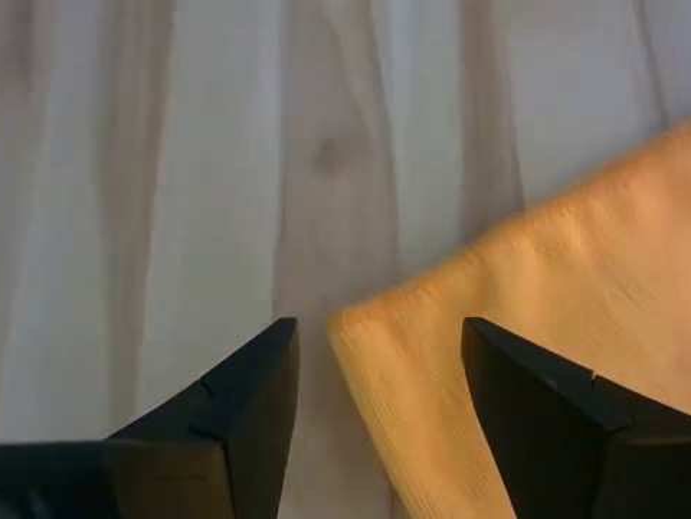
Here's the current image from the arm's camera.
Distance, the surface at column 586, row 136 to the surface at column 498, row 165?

3.5 centimeters

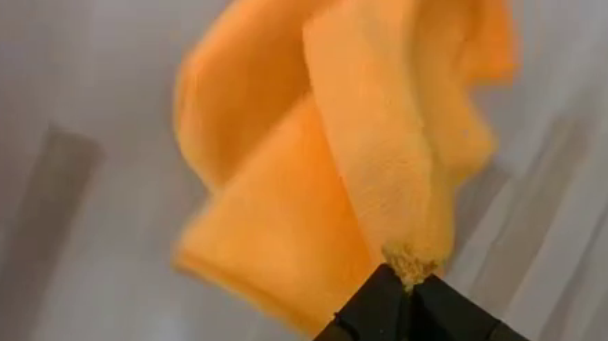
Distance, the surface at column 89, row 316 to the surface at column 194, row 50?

14.6 centimeters

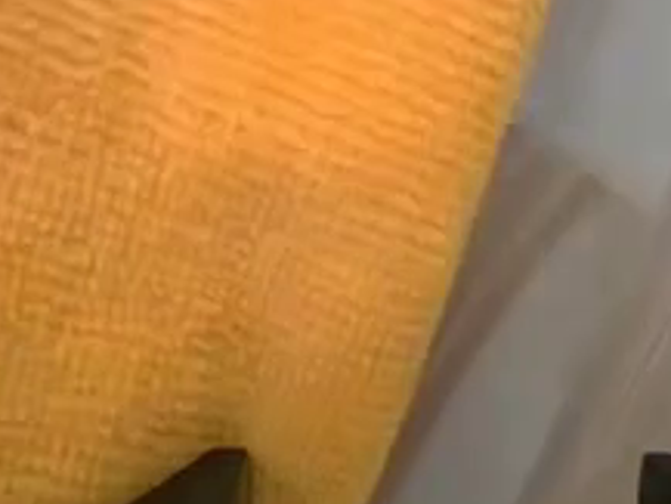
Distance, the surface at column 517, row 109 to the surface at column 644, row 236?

2.7 centimeters

